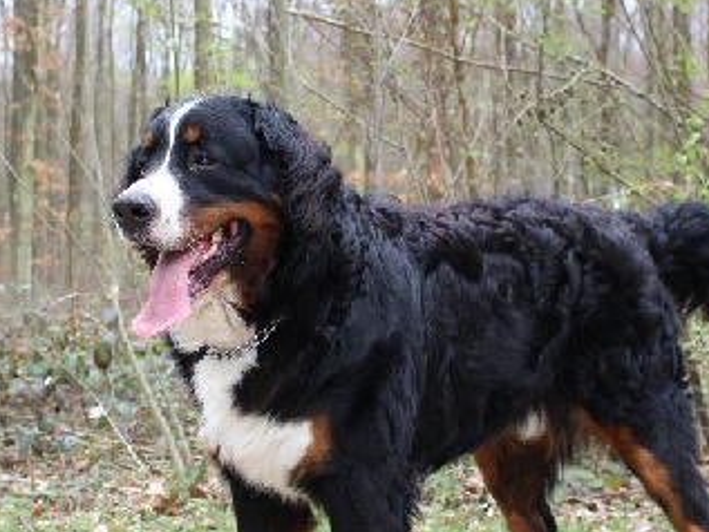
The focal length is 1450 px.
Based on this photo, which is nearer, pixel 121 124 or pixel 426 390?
pixel 426 390

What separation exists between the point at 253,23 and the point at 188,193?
264 inches

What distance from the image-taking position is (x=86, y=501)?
868 centimetres

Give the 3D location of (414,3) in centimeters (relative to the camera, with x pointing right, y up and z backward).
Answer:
(42, 184, -1014)

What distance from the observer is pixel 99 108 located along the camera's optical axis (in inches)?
1120

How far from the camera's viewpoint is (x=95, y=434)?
10.1 meters

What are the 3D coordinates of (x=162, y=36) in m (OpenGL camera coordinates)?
(-1.44, 1.72, -10.87)

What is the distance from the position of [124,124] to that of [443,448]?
28.1m

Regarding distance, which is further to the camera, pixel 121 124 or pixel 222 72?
pixel 121 124

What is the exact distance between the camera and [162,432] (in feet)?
30.0

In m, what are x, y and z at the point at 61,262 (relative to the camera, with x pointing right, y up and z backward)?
(-4.67, 0.05, -23.09)

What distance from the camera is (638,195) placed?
376 inches

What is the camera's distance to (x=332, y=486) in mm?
4325

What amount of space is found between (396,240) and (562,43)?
6.28 m

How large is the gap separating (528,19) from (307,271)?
22.8 feet

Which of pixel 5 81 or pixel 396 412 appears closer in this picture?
pixel 396 412

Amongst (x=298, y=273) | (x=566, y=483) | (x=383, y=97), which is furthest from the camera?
(x=383, y=97)

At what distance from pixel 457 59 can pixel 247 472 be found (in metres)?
5.93

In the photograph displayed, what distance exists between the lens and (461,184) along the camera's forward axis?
10.0 metres

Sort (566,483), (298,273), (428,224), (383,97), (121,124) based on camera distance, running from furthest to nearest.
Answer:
(121,124), (383,97), (566,483), (428,224), (298,273)

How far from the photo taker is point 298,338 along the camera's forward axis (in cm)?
434

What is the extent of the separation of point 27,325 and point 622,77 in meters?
4.92

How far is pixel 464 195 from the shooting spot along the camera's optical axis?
9.94 metres
